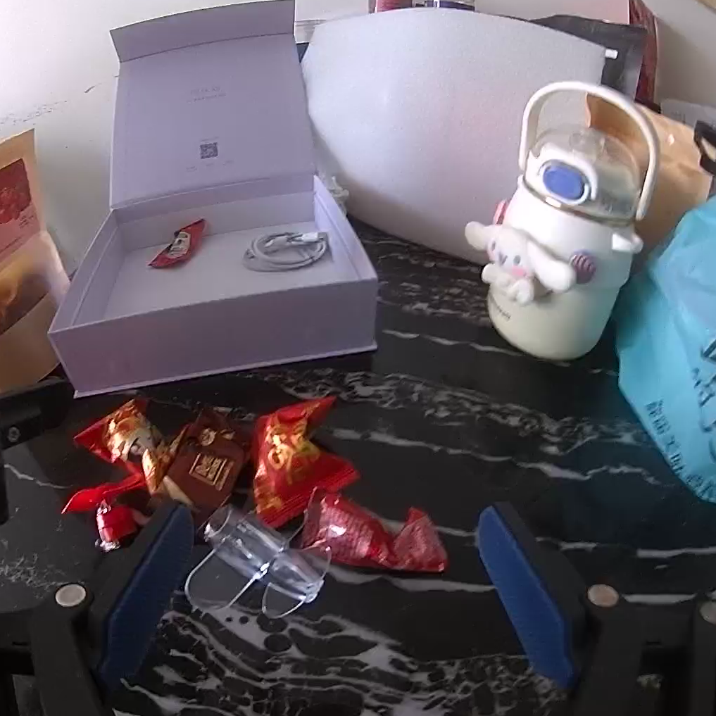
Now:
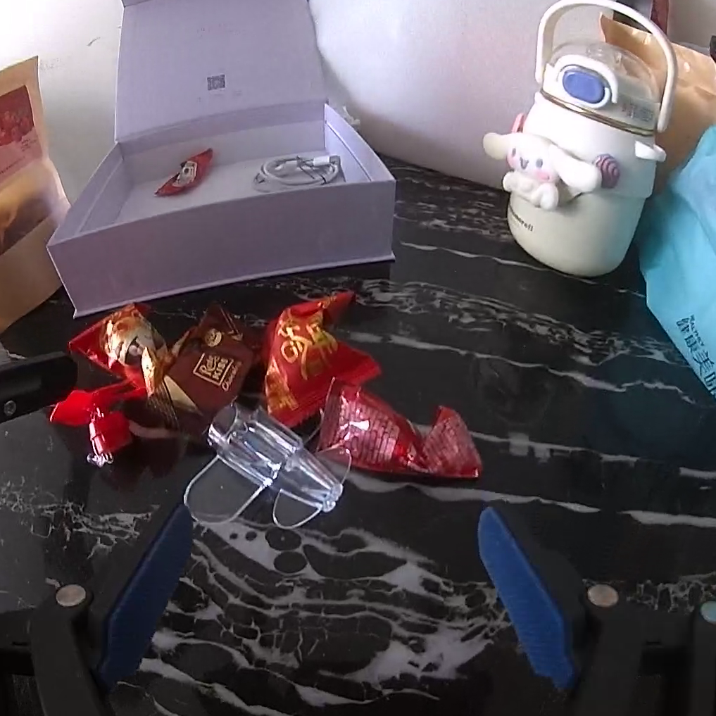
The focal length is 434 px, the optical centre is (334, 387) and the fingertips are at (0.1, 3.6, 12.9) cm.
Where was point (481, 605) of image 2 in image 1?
[441, 680]
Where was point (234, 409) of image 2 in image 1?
[227, 509]
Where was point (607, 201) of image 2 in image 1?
[583, 292]
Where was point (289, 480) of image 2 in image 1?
[277, 575]
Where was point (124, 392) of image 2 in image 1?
[127, 487]
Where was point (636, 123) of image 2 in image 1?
[614, 215]
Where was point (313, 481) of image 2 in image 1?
[297, 576]
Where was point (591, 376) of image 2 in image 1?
[557, 465]
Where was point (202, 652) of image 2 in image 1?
out of view
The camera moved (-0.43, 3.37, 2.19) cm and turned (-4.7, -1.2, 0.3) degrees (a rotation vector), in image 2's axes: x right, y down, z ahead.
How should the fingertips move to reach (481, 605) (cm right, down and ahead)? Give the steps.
Same point in image 1: (441, 680)
Lens distortion: too large to triangulate
Estimated depth ~ 14.3 cm
Right of the camera ~ 5.6 cm
Down from the camera ~ 8.3 cm
From the fingertips = (right, down, depth) - fingertips = (5.6, 8.3, 14.3) - (0.1, 3.6, 12.9) = (5.5, 4.7, 1.4) cm
Between the fingers? no
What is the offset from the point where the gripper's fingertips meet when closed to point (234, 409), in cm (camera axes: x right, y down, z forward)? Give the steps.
Same point in image 1: (227, 509)
Lens distortion: too large to triangulate
Estimated depth ~ 17.3 cm
Right of the camera = (x - centre x) * depth / focal length = (234 - 334) * 17.3 / 434 = -4.0 cm
Down from the camera = (y - centre y) * depth / focal length = (409 - 387) * 17.3 / 434 = 0.9 cm
From the fingertips = (right, down, depth) - fingertips = (-4.0, 0.9, 17.3) - (0.1, 3.6, 12.9) = (-4.1, -2.7, 4.4) cm
Between the fingers? no
